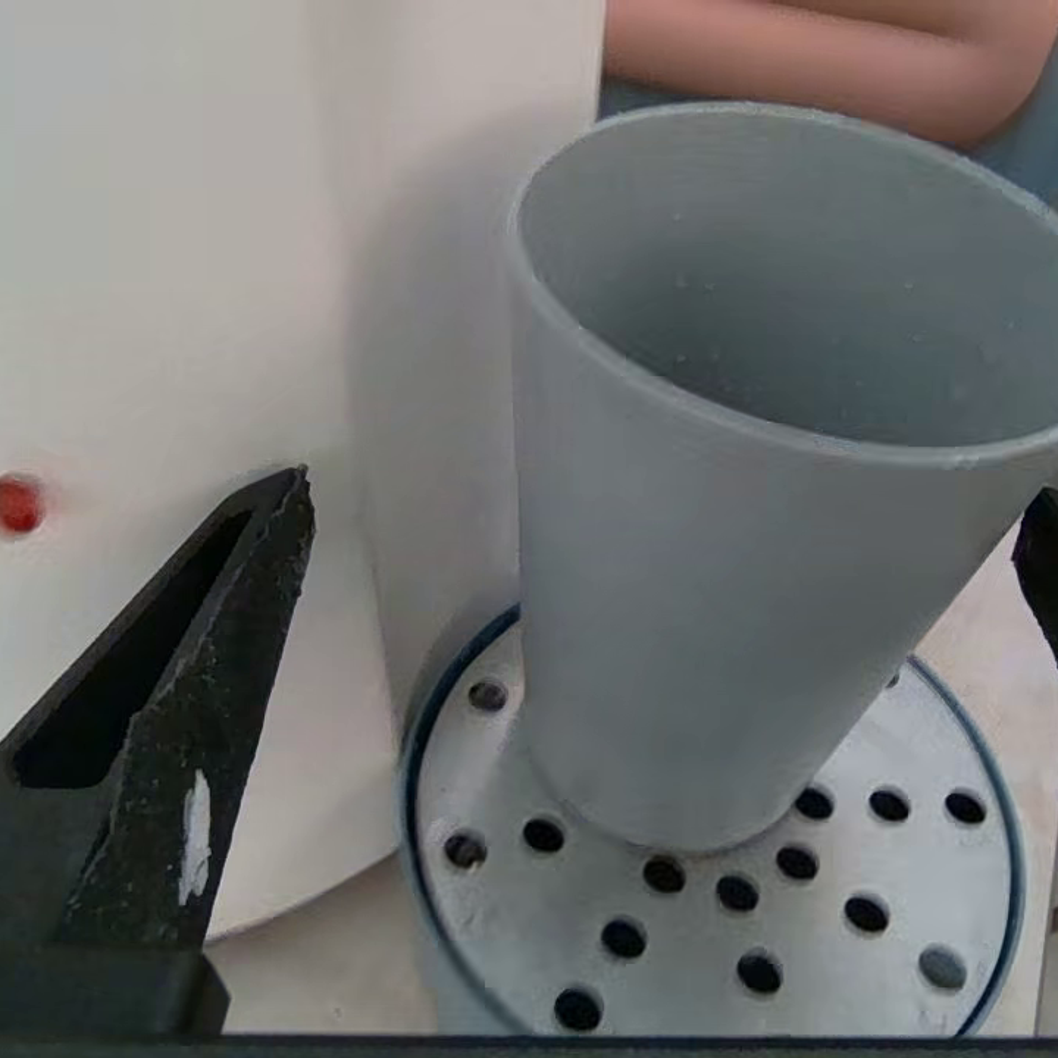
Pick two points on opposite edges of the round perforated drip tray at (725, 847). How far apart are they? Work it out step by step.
Actual size ~ 12.1 cm
Endpoints: (405, 817), (1017, 876)
Apparent size = sqrt((1017 - 405)**2 + (876 - 817)**2) = 615 px
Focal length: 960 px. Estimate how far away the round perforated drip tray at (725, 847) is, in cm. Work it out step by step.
Depth = focal length * actual size / apparent size = 960 * 12.1 / 615 = 18.9 cm
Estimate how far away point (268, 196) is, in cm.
11.2
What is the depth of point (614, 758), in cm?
16.5
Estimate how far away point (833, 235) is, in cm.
15.3
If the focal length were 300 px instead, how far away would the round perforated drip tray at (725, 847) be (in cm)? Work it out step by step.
Depth = focal length * actual size / apparent size = 300 * 12.1 / 615 = 5.9 cm
